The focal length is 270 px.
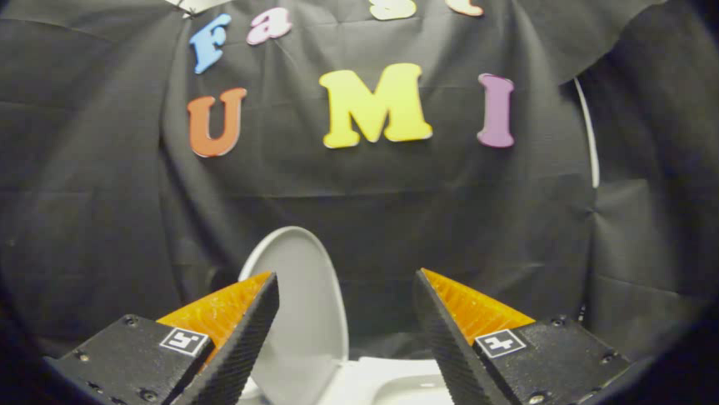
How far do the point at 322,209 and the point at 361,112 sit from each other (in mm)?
440

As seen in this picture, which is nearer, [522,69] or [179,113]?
[522,69]

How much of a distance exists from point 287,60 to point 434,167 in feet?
2.526

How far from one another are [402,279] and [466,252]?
27.5 cm

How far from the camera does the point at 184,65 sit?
0.937 meters

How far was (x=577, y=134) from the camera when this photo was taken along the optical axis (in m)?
0.723

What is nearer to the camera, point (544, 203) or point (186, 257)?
point (544, 203)

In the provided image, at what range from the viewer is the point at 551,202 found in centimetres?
84.5

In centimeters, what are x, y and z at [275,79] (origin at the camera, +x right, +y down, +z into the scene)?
(-34.4, -56.5, 94.5)

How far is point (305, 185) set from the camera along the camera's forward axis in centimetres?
100.0

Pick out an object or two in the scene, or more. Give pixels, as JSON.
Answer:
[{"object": "small square printed marker", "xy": [184, 341]}, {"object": "white bowl", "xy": [407, 400]}]

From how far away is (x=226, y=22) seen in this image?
90.7 cm

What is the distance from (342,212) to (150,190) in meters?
0.893

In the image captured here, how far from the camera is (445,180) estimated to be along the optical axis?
92.8 centimetres

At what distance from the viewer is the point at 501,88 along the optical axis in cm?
82.7

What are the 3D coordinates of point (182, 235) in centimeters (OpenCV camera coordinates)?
(-83.4, 20.8, 106.5)

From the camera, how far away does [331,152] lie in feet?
3.172
